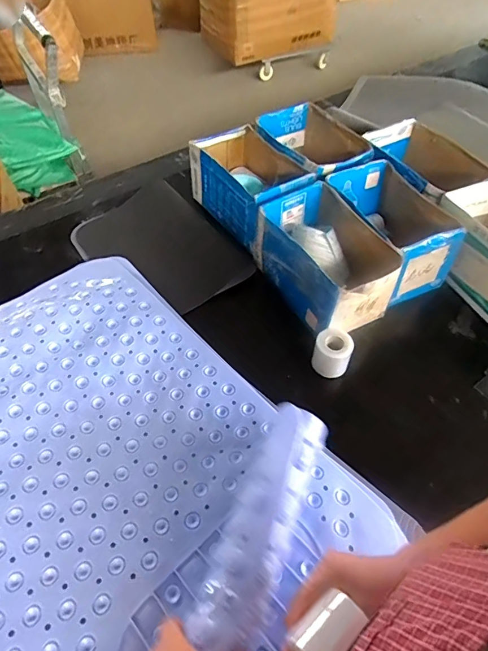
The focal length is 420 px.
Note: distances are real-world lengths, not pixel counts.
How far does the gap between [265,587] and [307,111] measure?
1105 mm

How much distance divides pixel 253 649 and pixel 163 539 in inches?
6.67

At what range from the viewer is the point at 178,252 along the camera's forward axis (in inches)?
40.43

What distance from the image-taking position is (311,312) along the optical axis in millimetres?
817

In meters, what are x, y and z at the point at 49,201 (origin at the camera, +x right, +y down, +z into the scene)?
(-0.527, -0.337, 1.147)

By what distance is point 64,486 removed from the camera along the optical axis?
619 millimetres

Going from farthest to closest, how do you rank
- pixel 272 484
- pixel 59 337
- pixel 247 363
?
pixel 247 363 → pixel 59 337 → pixel 272 484

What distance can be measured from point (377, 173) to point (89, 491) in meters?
0.858

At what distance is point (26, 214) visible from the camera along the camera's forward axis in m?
1.116

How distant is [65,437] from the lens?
2.185 feet

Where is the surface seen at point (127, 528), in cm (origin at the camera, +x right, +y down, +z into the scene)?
(-16.1, 28.1, 58.4)

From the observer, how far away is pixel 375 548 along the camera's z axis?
0.574 meters

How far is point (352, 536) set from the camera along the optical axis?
1.901 feet

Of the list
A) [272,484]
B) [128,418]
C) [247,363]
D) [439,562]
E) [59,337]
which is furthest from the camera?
[247,363]

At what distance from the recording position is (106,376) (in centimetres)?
73.6

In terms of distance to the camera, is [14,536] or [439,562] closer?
[439,562]

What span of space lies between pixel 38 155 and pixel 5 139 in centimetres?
15.0

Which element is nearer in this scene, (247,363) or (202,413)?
(202,413)

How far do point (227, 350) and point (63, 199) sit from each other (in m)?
0.635

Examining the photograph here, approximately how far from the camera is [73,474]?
2.062 feet

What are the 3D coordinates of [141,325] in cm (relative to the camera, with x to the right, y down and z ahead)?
(-19.5, 0.1, 80.4)

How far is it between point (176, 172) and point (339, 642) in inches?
45.43

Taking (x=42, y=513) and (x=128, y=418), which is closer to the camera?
(x=42, y=513)
